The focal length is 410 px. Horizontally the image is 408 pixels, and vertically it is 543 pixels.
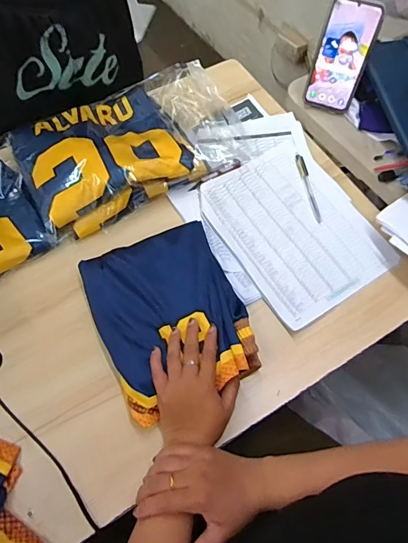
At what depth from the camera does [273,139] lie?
71.5 cm

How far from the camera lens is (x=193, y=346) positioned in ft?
1.715

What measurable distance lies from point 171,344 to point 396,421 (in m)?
0.579

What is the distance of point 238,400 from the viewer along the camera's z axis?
53.9 cm

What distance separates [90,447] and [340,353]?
35.7cm

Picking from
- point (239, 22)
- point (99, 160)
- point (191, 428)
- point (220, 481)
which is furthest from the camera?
point (239, 22)

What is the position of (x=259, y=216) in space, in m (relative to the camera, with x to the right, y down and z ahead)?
(0.089, -0.089, 0.655)

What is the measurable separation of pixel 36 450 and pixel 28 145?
17.75 inches

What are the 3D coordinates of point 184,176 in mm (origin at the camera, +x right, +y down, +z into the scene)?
(-30, -150, 637)

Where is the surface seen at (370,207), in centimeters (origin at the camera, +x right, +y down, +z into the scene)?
(27.5, -10.6, 66.9)

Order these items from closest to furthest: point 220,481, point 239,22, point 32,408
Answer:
point 220,481 → point 32,408 → point 239,22

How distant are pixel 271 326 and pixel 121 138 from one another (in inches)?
14.55

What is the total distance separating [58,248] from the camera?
0.612 metres

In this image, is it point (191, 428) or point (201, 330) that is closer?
point (191, 428)

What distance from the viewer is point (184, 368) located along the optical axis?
50.6 centimetres

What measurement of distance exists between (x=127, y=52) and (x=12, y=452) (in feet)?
2.317

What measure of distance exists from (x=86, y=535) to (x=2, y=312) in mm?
308

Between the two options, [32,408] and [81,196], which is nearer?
[32,408]

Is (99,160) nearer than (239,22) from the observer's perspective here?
Yes

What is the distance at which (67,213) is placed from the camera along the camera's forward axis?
607 millimetres

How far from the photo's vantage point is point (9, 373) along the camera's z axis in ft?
1.786

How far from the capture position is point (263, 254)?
2.056 feet

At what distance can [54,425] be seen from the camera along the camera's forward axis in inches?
20.75
